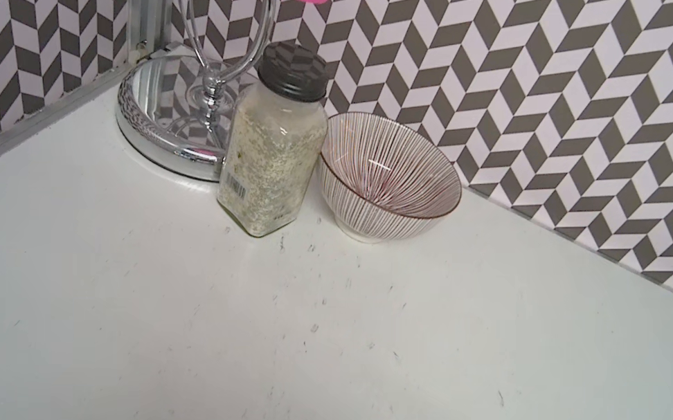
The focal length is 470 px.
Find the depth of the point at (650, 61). 41.9 cm.
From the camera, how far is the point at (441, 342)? 33.0 cm.
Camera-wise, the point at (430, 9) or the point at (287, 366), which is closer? The point at (287, 366).
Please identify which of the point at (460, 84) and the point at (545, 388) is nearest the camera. The point at (545, 388).
